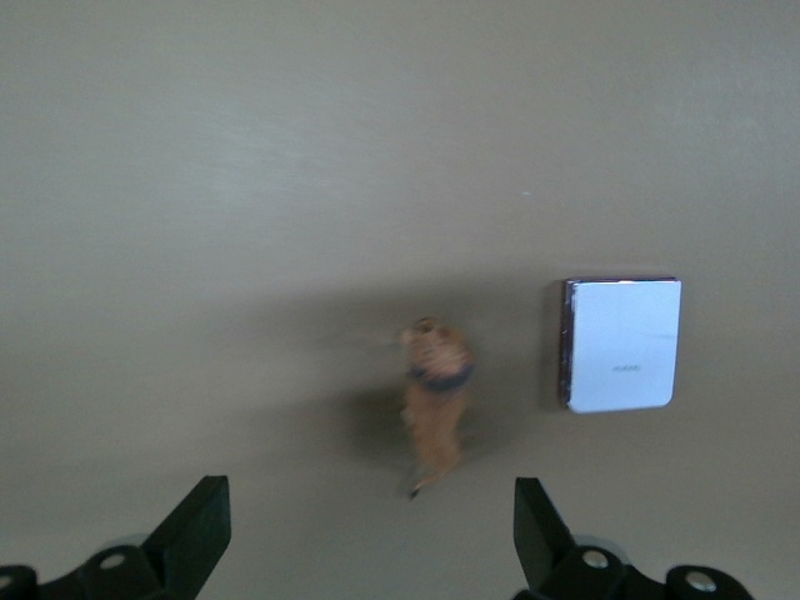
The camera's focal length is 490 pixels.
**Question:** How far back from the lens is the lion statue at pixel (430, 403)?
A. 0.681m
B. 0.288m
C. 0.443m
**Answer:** B

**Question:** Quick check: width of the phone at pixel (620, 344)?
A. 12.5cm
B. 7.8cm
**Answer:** B

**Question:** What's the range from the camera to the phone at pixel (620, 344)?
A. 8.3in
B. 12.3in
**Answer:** B

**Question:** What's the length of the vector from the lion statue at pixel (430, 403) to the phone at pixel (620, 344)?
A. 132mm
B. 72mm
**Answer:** A

